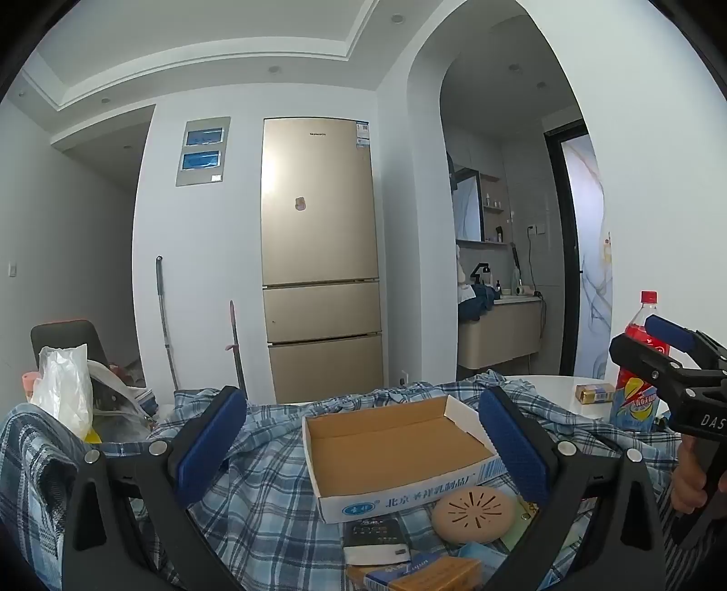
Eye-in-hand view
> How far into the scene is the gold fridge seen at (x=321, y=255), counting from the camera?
It's 119.4 cm away.
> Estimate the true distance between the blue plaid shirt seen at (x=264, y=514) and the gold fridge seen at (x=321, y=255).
They're about 107.5 cm apart.
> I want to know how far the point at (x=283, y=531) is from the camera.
The depth is 19.7 cm.
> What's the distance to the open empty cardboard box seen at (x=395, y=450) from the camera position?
About 34.8 cm from the camera.
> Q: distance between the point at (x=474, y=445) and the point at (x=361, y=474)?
I'd say 16.5 cm.
